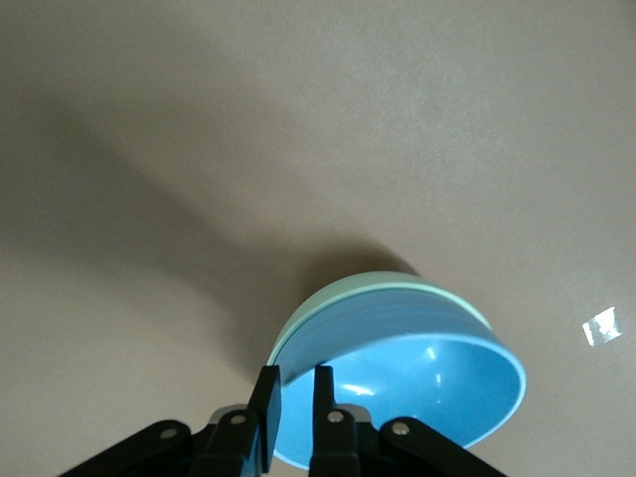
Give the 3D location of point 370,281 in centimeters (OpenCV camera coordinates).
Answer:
(2.4, 1.9, 19.2)

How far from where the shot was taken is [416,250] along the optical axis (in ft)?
0.799

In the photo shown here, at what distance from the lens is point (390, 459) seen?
4.14 inches

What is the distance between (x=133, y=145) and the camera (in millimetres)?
200

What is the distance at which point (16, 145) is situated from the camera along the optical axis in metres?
0.194

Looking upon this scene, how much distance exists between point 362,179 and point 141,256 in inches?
5.37

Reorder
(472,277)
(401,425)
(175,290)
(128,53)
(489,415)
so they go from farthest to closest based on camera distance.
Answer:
(472,277) → (175,290) → (489,415) → (128,53) → (401,425)

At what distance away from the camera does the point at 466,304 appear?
0.196m

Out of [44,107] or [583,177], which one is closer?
[44,107]

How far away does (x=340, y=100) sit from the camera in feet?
0.666

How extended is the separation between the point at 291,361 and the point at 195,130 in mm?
127

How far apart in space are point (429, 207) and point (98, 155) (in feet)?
0.612

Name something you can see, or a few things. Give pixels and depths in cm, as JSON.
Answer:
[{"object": "pale green bowl", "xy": [371, 287], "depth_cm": 18.5}]

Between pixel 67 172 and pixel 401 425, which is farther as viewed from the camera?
pixel 67 172

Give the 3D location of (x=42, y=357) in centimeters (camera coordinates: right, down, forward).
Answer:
(-17.9, 7.3, 24.4)

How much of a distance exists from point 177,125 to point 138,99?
0.070ft

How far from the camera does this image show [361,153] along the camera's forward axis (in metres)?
0.215

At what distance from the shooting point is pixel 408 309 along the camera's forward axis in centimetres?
16.8
